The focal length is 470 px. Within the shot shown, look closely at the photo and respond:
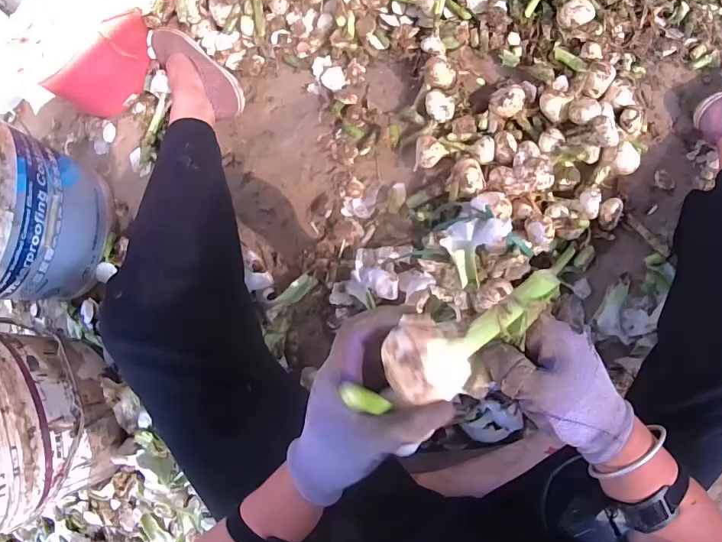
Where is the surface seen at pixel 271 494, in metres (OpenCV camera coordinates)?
(-0.072, 0.172, 0.331)

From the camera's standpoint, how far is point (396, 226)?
68.5 cm

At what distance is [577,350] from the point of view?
289mm

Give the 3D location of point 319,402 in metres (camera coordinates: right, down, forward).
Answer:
(-0.030, 0.093, 0.327)

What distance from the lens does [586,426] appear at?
28.1 centimetres

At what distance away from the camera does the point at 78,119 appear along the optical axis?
846mm

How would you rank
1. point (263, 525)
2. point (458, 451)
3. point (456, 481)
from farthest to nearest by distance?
point (458, 451), point (456, 481), point (263, 525)

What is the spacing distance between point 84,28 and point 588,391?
852 mm

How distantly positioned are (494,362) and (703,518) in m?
0.233

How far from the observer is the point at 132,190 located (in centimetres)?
81.7

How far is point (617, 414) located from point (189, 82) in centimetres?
74.0

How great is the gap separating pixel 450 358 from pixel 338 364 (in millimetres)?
78

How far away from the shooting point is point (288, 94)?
763 mm

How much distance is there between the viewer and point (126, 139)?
0.821m

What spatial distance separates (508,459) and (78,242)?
2.467 ft

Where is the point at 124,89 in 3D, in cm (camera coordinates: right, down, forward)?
(-45.5, -32.6, 76.3)

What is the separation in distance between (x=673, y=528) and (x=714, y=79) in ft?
2.648

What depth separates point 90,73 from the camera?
2.176 ft

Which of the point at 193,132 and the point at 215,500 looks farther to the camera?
the point at 193,132

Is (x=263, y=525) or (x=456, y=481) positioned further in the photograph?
(x=456, y=481)

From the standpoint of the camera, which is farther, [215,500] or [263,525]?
[215,500]

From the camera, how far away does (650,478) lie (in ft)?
0.917

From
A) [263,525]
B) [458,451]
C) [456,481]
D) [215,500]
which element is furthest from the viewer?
[458,451]
